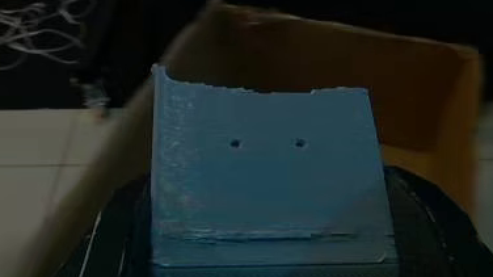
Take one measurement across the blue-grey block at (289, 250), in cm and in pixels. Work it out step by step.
Physical size ≈ 3.8 cm
Edges: (154, 250), (394, 250)
Size in the image = 394 - 154 = 240 px
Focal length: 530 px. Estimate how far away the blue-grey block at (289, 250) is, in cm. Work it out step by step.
Distance = focal length · physical size / size in the image = 530 · 3.8 / 240 = 8.4 cm
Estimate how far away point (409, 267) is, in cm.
8.7
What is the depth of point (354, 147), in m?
0.100
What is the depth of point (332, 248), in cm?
8.6
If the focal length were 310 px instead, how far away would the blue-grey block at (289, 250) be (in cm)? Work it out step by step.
Distance = focal length · physical size / size in the image = 310 · 3.8 / 240 = 4.9 cm
